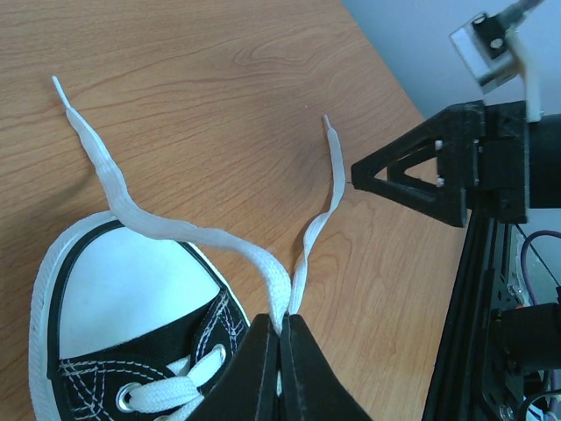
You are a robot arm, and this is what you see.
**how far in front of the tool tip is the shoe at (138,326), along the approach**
2.7 cm.

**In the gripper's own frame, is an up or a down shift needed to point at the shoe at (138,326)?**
Down.

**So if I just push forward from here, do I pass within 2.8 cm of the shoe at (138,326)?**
No.

